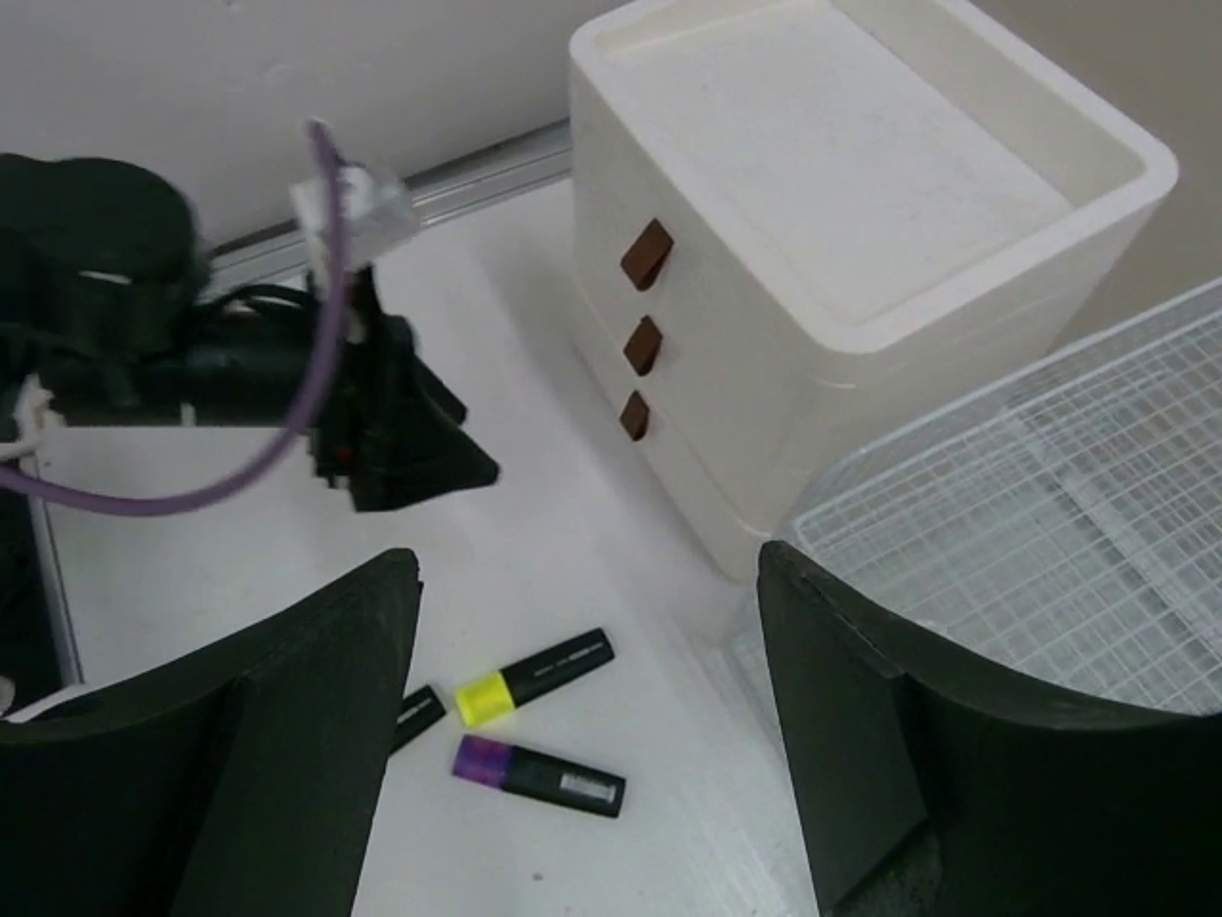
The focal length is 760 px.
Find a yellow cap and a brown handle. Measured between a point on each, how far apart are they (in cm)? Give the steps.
Yellow cap: pixel (485, 698), depth: about 47.3 cm
Brown handle: pixel (646, 256), depth: about 40.3 cm
Offset across the image: about 27.5 cm
Depth offset = 47.3 - 40.3 = 7.0 cm
Distance = sqrt(offset across the image^2 + depth offset^2) = sqrt(27.5^2 + 7.0^2) = 28.4 cm
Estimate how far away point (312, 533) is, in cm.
54.3
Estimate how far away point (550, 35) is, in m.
0.767
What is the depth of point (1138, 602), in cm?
52.3
